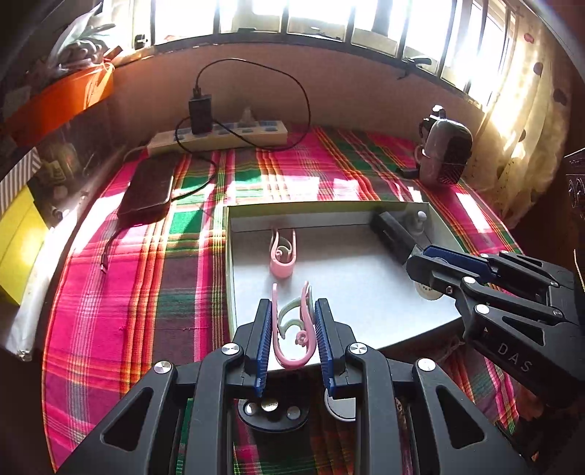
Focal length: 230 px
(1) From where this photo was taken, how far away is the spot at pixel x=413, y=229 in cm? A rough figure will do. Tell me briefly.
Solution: 25 centimeters or so.
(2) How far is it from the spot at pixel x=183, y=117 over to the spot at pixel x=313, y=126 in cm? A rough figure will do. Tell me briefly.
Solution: About 29 centimeters.
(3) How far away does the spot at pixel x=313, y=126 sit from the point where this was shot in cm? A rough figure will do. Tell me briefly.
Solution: About 46 centimeters from the camera.
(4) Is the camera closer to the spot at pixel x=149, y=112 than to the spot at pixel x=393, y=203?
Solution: No
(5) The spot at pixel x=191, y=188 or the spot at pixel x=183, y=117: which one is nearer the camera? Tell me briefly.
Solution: Looks like the spot at pixel x=191, y=188.
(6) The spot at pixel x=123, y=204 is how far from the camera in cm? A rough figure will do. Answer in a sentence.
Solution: It's about 22 centimeters away.
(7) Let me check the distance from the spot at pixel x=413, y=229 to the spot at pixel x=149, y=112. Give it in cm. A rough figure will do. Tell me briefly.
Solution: ~55 centimeters
